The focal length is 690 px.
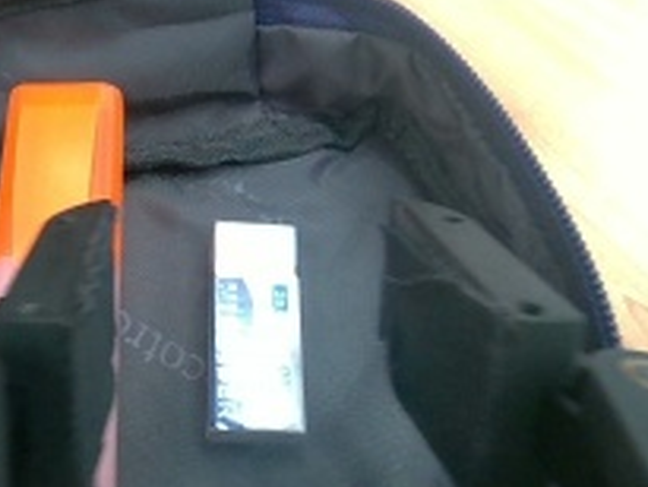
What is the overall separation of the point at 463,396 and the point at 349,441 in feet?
0.19

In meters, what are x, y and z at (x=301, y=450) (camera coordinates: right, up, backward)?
(-0.005, -0.039, -0.133)

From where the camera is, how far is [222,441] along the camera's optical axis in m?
0.13

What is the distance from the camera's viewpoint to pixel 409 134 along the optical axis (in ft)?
0.55

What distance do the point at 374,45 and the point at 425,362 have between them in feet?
0.29

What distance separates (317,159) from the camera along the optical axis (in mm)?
166

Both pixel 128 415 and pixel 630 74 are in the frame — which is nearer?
pixel 128 415

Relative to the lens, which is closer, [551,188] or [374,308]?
[551,188]

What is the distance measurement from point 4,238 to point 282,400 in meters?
0.06

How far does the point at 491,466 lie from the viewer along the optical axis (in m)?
0.08

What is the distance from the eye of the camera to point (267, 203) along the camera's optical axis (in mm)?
157

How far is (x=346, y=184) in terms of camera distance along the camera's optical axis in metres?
0.17

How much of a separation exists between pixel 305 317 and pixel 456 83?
0.185 ft

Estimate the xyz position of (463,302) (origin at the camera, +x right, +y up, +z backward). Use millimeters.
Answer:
(15, -6, -81)

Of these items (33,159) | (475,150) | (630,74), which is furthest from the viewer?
(630,74)

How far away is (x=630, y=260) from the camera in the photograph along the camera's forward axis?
186 millimetres

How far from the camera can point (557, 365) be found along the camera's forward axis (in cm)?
7.7
